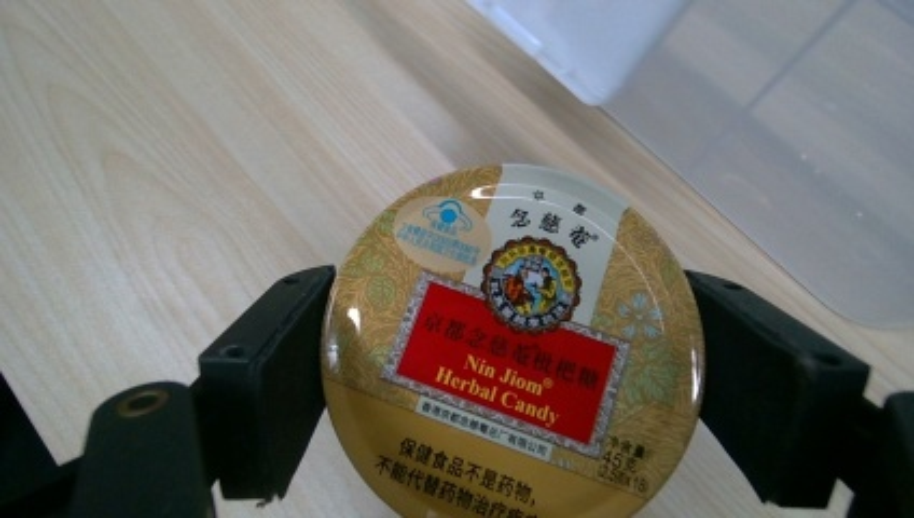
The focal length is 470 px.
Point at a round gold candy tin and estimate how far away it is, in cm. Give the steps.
Location: (511, 350)
Edges: (324, 341), (701, 341)
Span in the image = 701 - 324 = 377 px
Real span ≈ 5.9 cm
Depth = focal length × real span / span in the image = 470 × 5.9 / 377 = 7.4 cm
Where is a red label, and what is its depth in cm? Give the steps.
Location: (535, 376)
Edges: (412, 327), (602, 395)
Span in the image = √((602 - 412)² + (395 - 327)²) = 202 px
Real span ≈ 3.1 cm
Depth = focal length × real span / span in the image = 470 × 3.1 / 202 = 7.2 cm
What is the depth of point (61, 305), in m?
0.165
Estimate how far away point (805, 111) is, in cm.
18.9
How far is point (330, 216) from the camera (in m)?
0.175
